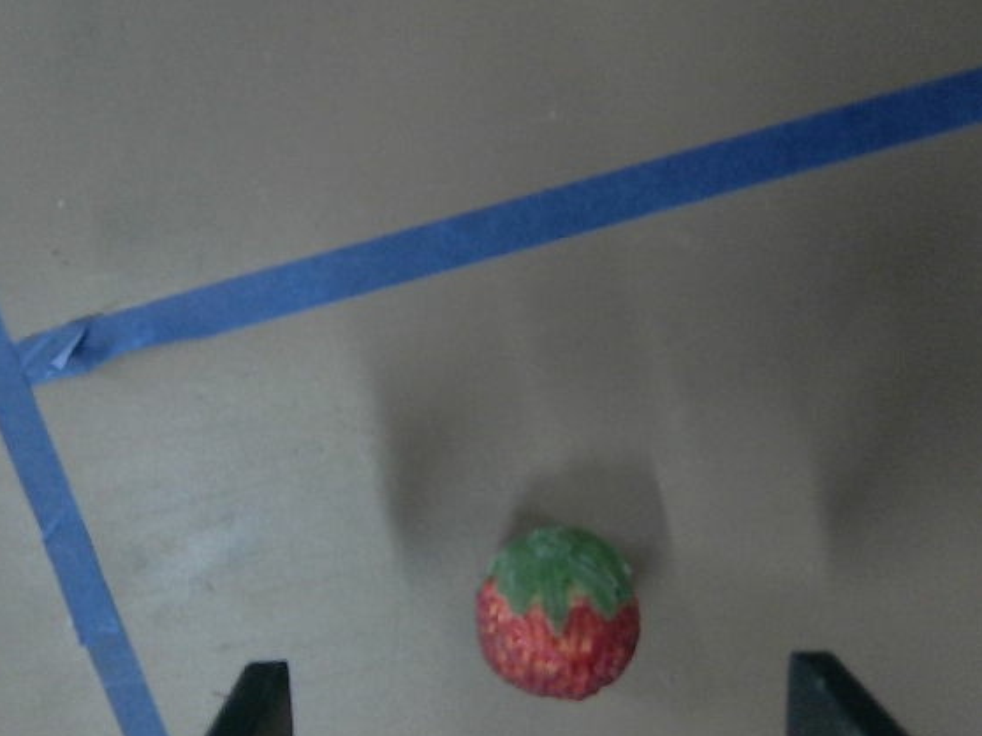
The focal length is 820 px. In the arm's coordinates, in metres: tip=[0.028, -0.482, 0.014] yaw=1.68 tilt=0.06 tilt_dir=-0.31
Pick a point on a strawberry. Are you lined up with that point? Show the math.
Strawberry: pixel (558, 606)
Spot straight below the gripper: (534, 675)
Gap right in the image: about 0.004 m
Gap up in the image: about 0.018 m
Image right, in the arm's axes = (cos(yaw), sin(yaw)) = (cos(1.68), sin(1.68)) = (-0.109, 0.994)
Image up, in the arm's axes = (-sin(yaw), cos(yaw)) = (-0.994, -0.109)
Move = gap right * image right + gap up * image up = 0.004 * (-0.109, 0.994) + 0.018 * (-0.994, -0.109) = (-0.018, 0.002) m
Goal = tip + move = (0.028, -0.482) + (-0.018, 0.002) = (0.010, -0.480) m
Distance to move = sqrt((-0.018)^2 + 0.002^2) = 0.018 m
Lined up (within 0.02 m)? 0.018 < 0.02, so yes
